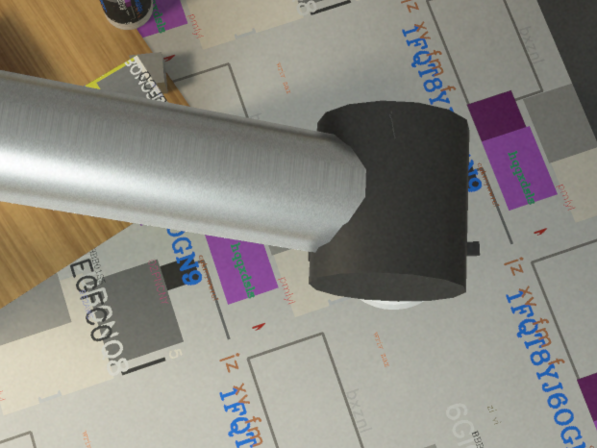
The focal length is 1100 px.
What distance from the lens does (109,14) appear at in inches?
45.28

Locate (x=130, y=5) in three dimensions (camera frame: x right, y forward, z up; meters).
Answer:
(-0.171, 1.120, 0.223)

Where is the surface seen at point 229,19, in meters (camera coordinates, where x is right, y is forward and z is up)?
(-0.074, 1.181, 0.219)

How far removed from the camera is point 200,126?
0.53m

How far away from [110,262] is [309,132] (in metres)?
0.60

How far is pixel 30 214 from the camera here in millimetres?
1127

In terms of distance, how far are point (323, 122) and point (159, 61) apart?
0.59 metres

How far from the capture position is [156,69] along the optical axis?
1130 millimetres

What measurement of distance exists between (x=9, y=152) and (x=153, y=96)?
437 millimetres

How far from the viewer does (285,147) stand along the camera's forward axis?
541mm

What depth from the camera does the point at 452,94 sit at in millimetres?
1164

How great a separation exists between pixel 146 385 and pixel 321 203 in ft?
1.96

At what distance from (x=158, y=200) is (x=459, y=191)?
0.501 feet

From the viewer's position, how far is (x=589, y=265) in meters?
1.12

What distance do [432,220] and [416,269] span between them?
2.7 cm

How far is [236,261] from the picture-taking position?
112.0 centimetres

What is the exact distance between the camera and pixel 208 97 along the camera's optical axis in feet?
3.81

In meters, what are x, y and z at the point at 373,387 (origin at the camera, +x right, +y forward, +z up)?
(0.074, 1.092, -0.162)
